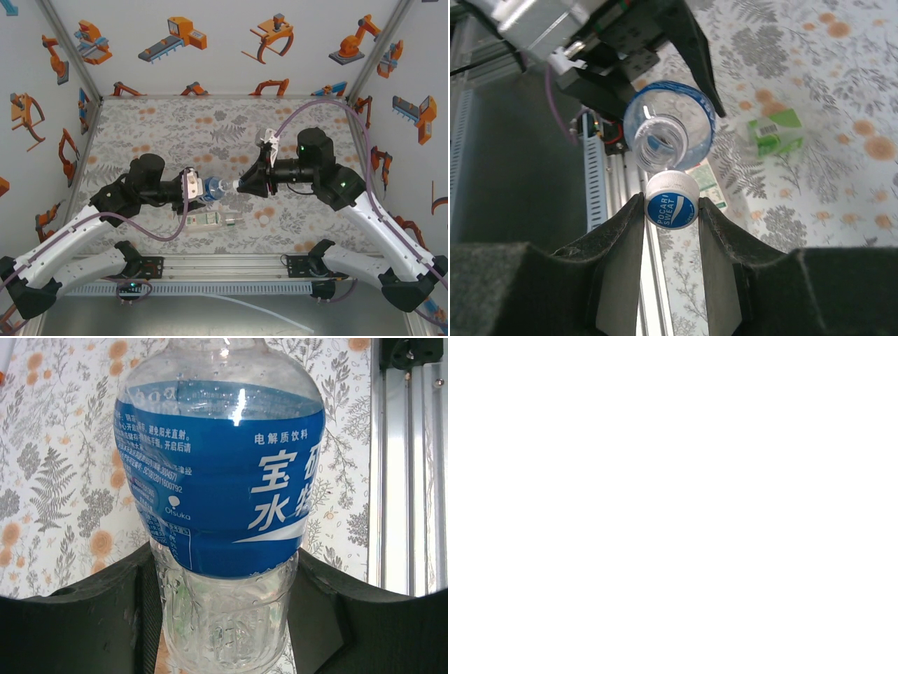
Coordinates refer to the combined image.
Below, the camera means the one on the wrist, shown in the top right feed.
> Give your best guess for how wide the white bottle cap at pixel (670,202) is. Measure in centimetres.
About 2.8 centimetres
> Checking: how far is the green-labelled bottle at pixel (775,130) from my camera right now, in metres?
About 0.423 metres
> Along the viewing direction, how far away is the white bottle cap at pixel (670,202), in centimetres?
About 13.8 centimetres
